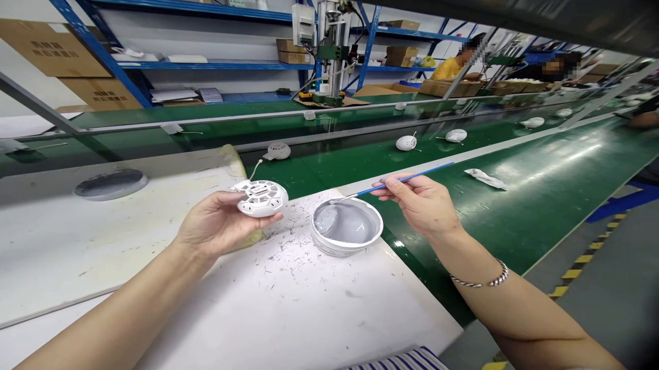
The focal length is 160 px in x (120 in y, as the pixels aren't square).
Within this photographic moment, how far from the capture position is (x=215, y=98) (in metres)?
1.81

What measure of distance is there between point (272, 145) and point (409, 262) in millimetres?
472

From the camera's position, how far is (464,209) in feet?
1.20

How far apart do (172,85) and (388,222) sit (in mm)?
2869

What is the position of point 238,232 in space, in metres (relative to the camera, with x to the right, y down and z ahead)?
(-0.104, 0.077, 0.197)

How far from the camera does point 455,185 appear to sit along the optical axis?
0.43 meters

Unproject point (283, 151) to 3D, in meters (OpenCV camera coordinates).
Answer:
(-0.117, -0.129, 0.465)

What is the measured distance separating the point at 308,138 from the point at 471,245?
1.896 feet

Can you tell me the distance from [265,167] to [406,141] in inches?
18.42

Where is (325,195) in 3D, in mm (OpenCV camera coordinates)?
(2, 30, 361)

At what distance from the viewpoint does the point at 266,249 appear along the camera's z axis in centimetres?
26.9

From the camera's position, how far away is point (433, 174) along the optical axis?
46.3 cm

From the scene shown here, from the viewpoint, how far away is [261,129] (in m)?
1.88

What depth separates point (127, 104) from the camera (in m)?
1.44

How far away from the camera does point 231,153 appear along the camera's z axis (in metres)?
0.44

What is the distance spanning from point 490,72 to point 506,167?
5.251 feet

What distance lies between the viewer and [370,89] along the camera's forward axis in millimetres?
1633
